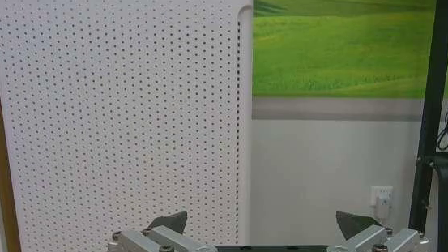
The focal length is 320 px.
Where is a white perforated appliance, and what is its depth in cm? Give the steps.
Pixel: (123, 140)
Edges: (7, 149), (249, 149)
Apparent size = 249 - 7 = 242 px
True size ~ 54.6 cm
Depth = focal length * true size / apparent size = 320 * 54.6 / 242 = 72.2 cm
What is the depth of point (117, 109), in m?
0.69
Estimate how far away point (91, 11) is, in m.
0.64
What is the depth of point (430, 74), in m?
1.03
